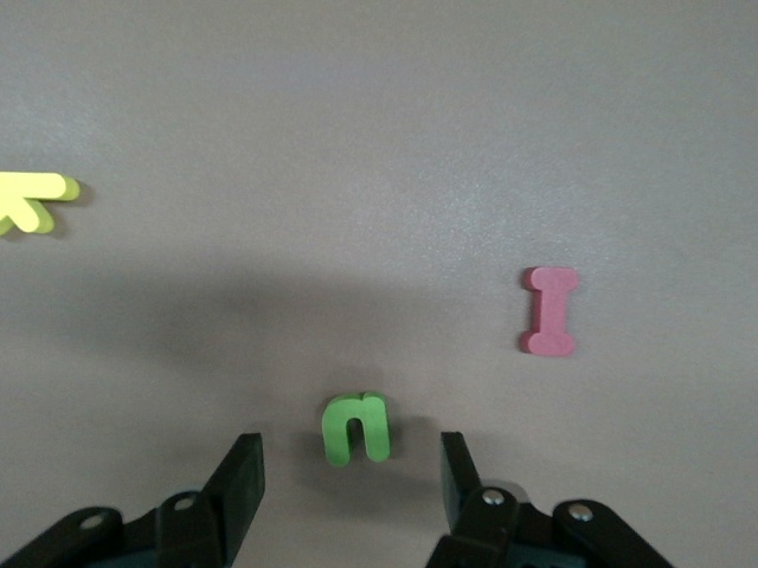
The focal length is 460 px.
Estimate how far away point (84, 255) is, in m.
0.165
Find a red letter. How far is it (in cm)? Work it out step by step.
Location: (548, 309)
Opposite edges: (546, 355), (551, 266)
Apparent size = sqrt((551 - 546)^2 + (355 - 266)^2) = 89 px
True size: about 3.1 cm
Distance = focal length * true size / apparent size = 460 * 3.1 / 89 = 16.0 cm
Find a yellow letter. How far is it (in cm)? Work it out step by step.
Location: (30, 201)
Opposite edges: (40, 173), (40, 233)
Apparent size = 233 - 173 = 60 px
True size: about 2.1 cm
Distance = focal length * true size / apparent size = 460 * 2.1 / 60 = 16.1 cm
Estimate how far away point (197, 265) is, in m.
0.166
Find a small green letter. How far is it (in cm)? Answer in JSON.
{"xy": [377, 428], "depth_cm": 16.2}
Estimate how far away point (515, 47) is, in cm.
16.4
